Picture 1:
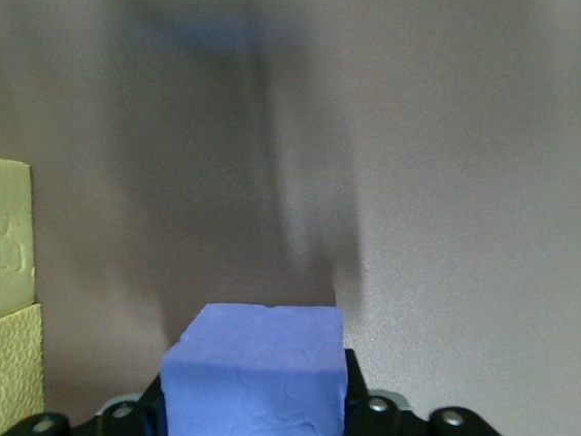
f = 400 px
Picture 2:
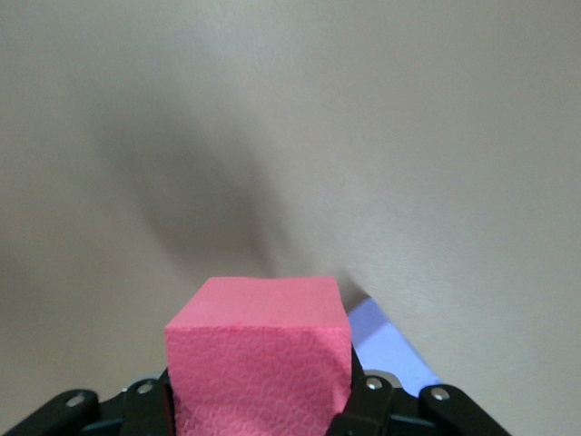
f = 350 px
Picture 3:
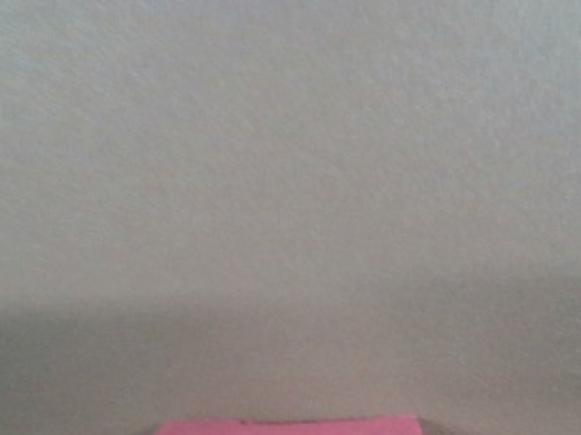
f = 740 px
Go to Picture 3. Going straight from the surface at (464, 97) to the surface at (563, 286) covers 4.9 centimetres.
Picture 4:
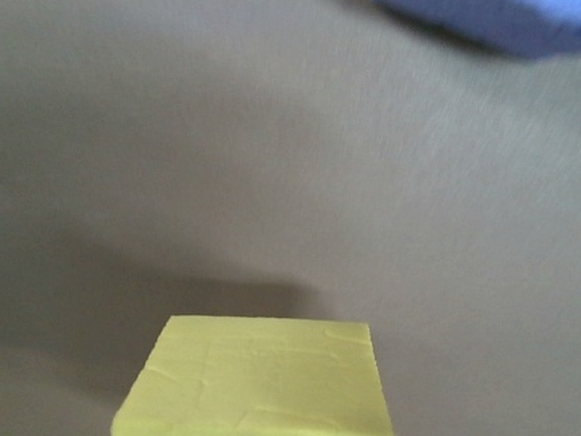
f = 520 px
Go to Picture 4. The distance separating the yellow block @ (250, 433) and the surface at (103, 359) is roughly 12.5 centimetres.
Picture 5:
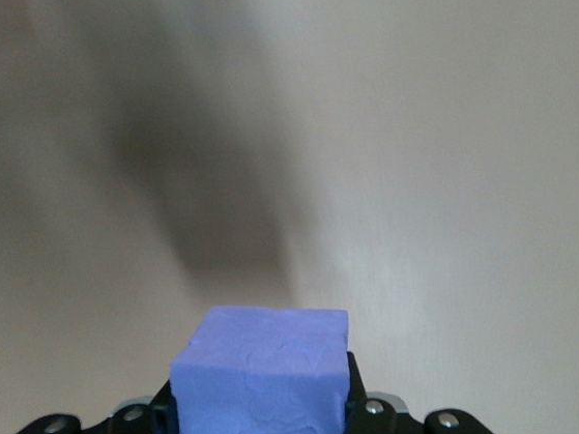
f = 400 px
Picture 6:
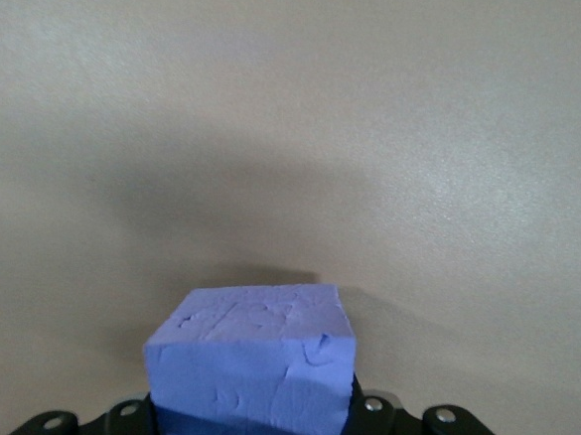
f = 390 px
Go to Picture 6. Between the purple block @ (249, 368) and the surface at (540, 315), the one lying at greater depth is the surface at (540, 315).
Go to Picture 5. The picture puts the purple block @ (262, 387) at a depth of 12.3 centimetres.
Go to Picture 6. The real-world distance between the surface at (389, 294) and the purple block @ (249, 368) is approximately 9.0 centimetres.
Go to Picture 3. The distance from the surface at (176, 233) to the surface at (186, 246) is 0.4 centimetres.
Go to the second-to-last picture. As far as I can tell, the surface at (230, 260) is 28.2 centimetres from the camera.
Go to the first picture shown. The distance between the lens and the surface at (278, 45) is 17.3 centimetres.
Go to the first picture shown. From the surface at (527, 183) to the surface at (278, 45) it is 12.6 centimetres.
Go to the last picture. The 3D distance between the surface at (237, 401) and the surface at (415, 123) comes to 13.3 centimetres.
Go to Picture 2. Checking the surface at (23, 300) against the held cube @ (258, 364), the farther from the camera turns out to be the surface at (23, 300).
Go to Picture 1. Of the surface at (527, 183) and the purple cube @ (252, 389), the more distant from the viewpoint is the surface at (527, 183).
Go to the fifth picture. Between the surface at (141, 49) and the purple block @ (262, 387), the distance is 24.4 centimetres.
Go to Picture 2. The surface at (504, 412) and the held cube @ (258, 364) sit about 27.6 centimetres from each other.
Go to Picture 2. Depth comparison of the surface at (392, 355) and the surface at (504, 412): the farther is the surface at (504, 412).
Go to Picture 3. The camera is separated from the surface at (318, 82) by 16.8 centimetres.
